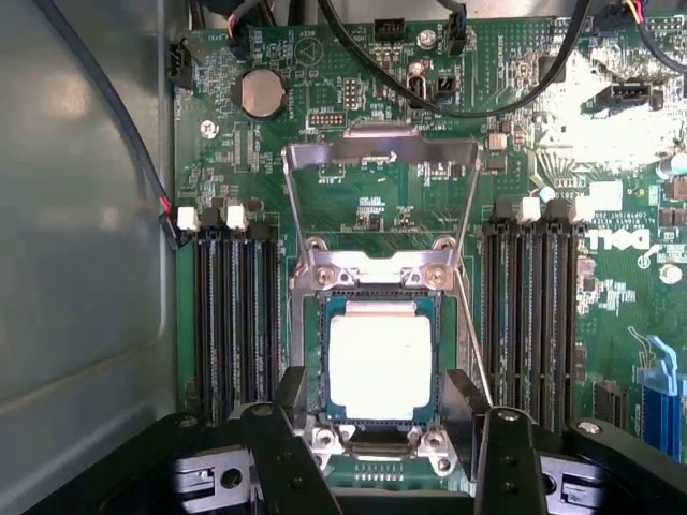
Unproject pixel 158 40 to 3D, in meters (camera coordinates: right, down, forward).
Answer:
(-0.079, -0.095, 0.178)

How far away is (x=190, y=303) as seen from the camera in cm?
18.9

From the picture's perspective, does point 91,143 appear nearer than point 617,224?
Yes

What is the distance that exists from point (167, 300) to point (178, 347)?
2.2cm

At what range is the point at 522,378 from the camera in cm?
17.8

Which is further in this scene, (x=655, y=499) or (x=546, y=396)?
(x=546, y=396)

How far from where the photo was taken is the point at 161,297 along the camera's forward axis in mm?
184

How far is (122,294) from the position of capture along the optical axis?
0.508 ft

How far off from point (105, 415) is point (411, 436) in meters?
0.120

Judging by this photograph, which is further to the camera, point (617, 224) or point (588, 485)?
point (617, 224)

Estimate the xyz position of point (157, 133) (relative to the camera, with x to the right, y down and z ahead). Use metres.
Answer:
(-0.079, -0.055, 0.180)

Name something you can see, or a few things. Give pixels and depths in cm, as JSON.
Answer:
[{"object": "cpu", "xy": [379, 361], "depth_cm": 17.7}, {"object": "load plate", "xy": [381, 172], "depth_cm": 18.3}, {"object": "socket", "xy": [322, 433], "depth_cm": 18.1}]

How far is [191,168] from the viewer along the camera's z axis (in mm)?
189

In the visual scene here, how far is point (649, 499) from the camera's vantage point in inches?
3.07

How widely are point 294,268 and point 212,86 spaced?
0.089 m

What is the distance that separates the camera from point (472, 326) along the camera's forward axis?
180mm

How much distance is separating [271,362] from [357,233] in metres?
0.069

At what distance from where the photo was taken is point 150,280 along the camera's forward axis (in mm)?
175
